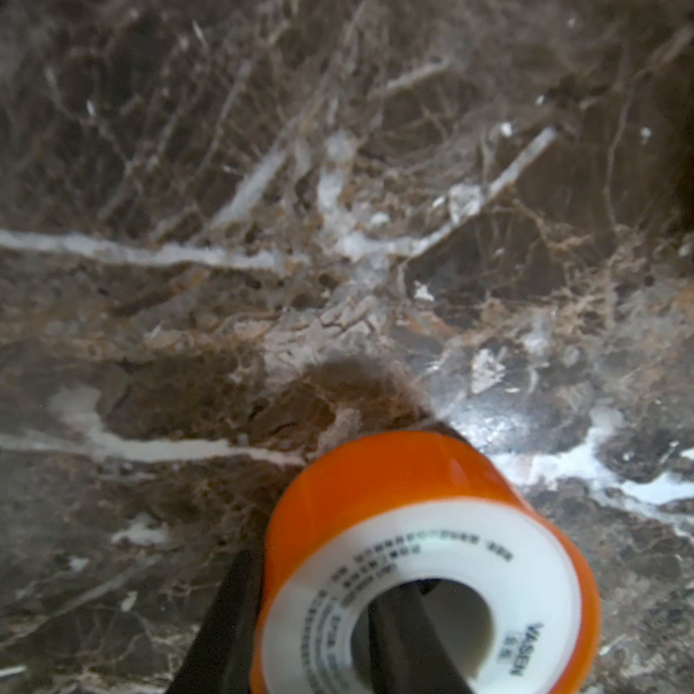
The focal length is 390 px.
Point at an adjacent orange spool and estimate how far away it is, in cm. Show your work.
Location: (406, 487)
Edges: (265, 562), (585, 562)
Size in pixels = 585 - 265 = 320 px
True size: about 6.7 cm
Depth = focal length * true size / size in pixels = 390 * 6.7 / 320 = 8.2 cm
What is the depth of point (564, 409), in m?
0.104
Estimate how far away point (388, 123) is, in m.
0.084
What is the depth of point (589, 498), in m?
0.111
